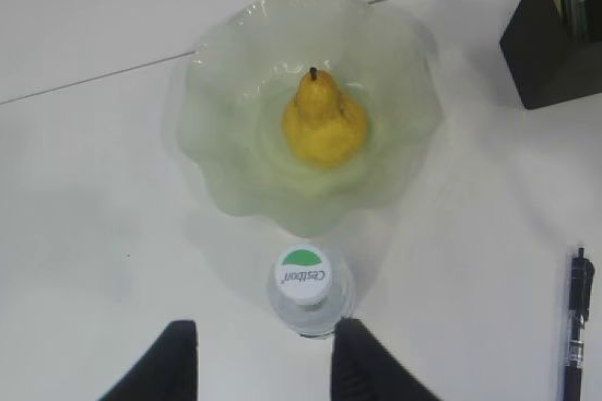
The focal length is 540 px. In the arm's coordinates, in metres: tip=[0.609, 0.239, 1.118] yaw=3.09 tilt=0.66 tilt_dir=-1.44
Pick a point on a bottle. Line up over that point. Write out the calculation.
Bottle: pixel (311, 283)
Going straight down, the gripper lands at: (314, 367)
Offset right in the image ≈ 0.005 m
Offset up in the image ≈ 0.042 m
Image right, in the arm's axes = (cos(yaw), sin(yaw)) = (cos(3.09), sin(3.09)) = (-0.999, 0.052)
Image up, in the arm's axes = (-sin(yaw), cos(yaw)) = (-0.052, -0.999)
Move = offset right · image right + offset up · image up = 0.005 · (-0.999, 0.052) + 0.042 · (-0.052, -0.999) = (-0.007, -0.042) m
New position = tip + move = (0.609, 0.239) + (-0.007, -0.042) = (0.602, 0.197) m
Length of the move = √((-0.007)² + (-0.042)²) = 0.043 m
Already lined up (within 0.02 m)? 0.043 ≥ 0.02, so no
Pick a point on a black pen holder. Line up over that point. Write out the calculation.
Black pen holder: pixel (554, 70)
Going straight down, the gripper lands at: (314, 367)
Offset right in the image ≈ 0.188 m
Offset up in the image ≈ 0.219 m
Image right, in the arm's axes = (cos(yaw), sin(yaw)) = (cos(3.09), sin(3.09)) = (-0.999, 0.052)
Image up, in the arm's axes = (-sin(yaw), cos(yaw)) = (-0.052, -0.999)
Move = offset right · image right + offset up · image up = 0.188 · (-0.999, 0.052) + 0.219 · (-0.052, -0.999) = (-0.199, -0.209) m
New position = tip + move = (0.609, 0.239) + (-0.199, -0.209) = (0.410, 0.030) m
Length of the move = √((-0.199)² + (-0.209)²) = 0.289 m
Already lined up (within 0.02 m)? 0.289 ≥ 0.02, so no
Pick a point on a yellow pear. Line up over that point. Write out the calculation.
Yellow pear: pixel (326, 125)
Going straight down, the gripper lands at: (314, 367)
Offset right in the image ≈ 0.015 m
Offset up in the image ≈ 0.186 m
Image right, in the arm's axes = (cos(yaw), sin(yaw)) = (cos(3.09), sin(3.09)) = (-0.999, 0.052)
Image up, in the arm's axes = (-sin(yaw), cos(yaw)) = (-0.052, -0.999)
Move = offset right · image right + offset up · image up = 0.015 · (-0.999, 0.052) + 0.186 · (-0.052, -0.999) = (-0.025, -0.185) m
New position = tip + move = (0.609, 0.239) + (-0.025, -0.185) = (0.584, 0.054) m
Length of the move = √((-0.025)² + (-0.185)²) = 0.187 m
Already lined up (within 0.02 m)? 0.187 ≥ 0.02, so no
